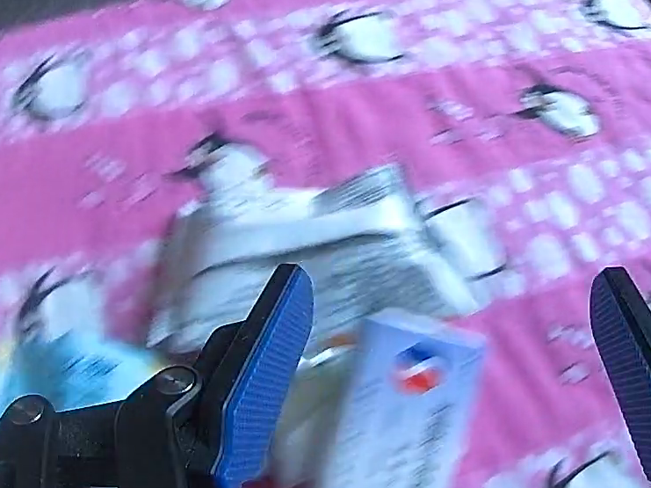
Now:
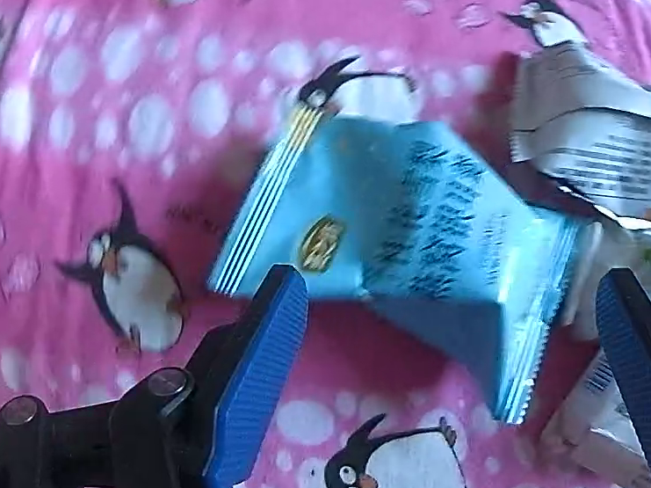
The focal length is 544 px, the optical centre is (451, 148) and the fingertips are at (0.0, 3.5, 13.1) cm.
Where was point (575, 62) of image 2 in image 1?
[204, 217]
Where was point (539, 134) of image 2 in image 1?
[180, 305]
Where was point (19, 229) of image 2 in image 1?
out of view
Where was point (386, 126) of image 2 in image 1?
[45, 345]
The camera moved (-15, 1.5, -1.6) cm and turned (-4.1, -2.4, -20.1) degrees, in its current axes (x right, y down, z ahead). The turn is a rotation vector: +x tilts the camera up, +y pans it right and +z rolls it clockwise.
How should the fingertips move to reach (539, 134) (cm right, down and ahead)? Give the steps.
Match in image 1: (180, 305)
Lens distortion: too large to triangulate
Estimated depth ≈ 21.5 cm
Right of the camera = (x − centre x) × depth ÷ focal length = (539 − 451) × 21.5 ÷ 544 = 3.5 cm
Down from the camera = (y − centre y) × depth ÷ focal length = (134 − 148) × 21.5 ÷ 544 = -0.6 cm
Offset = (right, down, depth) − fingertips = (3.5, -0.6, 21.5) − (0.0, 3.5, 13.1) = (3.5, -4.1, 8.4) cm
Between the fingers? no
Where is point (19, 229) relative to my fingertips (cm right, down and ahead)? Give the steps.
Match in image 1: out of view, so can't triangulate
Estimated depth ≈ 15.2 cm
Right of the camera ≈ -16.0 cm
Down from the camera ≈ 3.0 cm
Offset = (right, down, depth) − fingertips = (-16.0, 3.0, 15.2) − (0.0, 3.5, 13.1) = (-16.0, -0.5, 2.1) cm
Between the fingers? no
